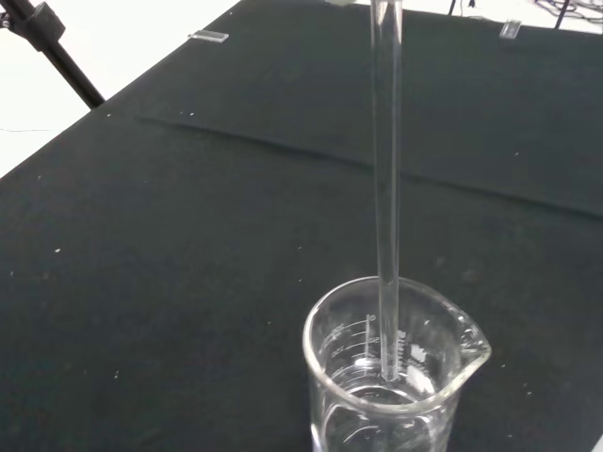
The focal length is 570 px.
Q: How far into the scene is the spot at pixel [529, 159], counting from the camera?
A: About 48.5 cm.
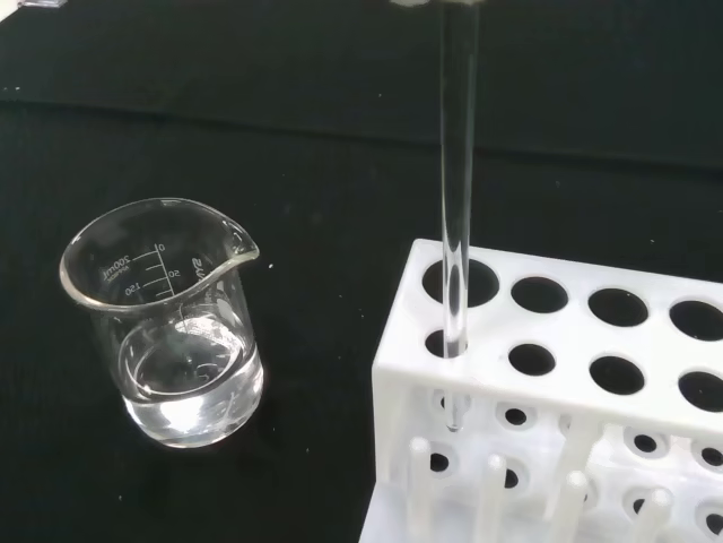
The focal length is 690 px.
Q: How far into the scene is the rack seen at [395, 378], counting from the camera?
A: About 24.6 cm.
